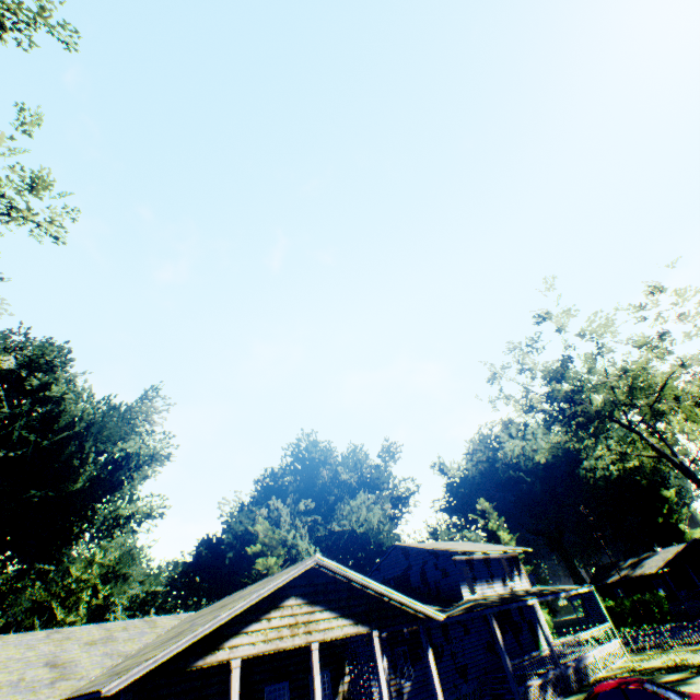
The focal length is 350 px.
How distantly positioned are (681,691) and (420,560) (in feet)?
62.7

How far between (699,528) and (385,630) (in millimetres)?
76527

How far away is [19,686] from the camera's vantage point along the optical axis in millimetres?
9891

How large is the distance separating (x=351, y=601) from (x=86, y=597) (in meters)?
62.3

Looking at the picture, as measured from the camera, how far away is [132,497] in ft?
127

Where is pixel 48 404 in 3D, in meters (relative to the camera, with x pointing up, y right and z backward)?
(-5.09, -28.30, -32.88)

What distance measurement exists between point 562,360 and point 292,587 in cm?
2384

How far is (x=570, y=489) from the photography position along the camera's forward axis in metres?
64.8

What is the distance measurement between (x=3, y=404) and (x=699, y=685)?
171 ft

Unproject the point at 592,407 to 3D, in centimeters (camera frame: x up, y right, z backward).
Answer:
(-457, 1927, -2784)

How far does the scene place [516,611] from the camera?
28.2m

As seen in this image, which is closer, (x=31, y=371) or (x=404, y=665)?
(x=404, y=665)

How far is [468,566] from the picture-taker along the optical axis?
27.9m

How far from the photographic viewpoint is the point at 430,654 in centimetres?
1285

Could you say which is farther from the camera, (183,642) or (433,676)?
(433,676)

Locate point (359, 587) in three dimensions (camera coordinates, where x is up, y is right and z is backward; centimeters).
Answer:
(-859, 34, -1263)

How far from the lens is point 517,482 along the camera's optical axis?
67.8 m

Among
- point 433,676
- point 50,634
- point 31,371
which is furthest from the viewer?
point 31,371

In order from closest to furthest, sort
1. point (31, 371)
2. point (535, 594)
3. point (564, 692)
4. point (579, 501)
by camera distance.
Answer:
point (564, 692) → point (535, 594) → point (31, 371) → point (579, 501)

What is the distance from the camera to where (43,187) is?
1268cm

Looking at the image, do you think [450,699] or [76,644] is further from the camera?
[450,699]

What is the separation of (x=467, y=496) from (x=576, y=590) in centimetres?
5246

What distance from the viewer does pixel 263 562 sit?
32750 millimetres
